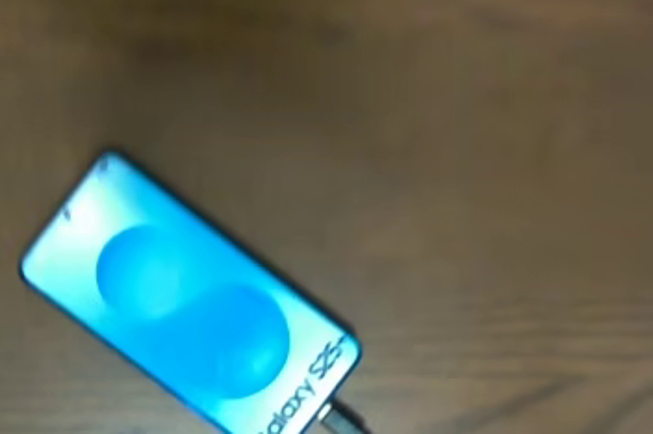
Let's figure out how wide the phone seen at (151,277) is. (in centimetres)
Best guess: 7.4 cm.
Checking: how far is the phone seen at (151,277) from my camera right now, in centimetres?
It's 28.4 cm away.
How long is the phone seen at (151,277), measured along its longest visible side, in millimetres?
It measures roughly 155 mm.
